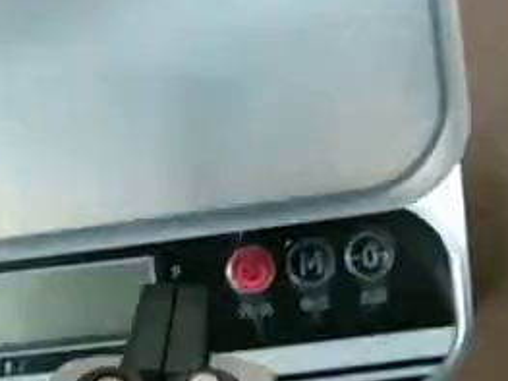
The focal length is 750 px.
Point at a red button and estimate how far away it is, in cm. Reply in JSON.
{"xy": [252, 265], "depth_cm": 18.2}
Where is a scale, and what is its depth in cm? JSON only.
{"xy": [128, 37], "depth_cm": 16.3}
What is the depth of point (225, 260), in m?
0.182
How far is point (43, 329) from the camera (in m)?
0.183
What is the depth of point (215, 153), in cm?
16.5
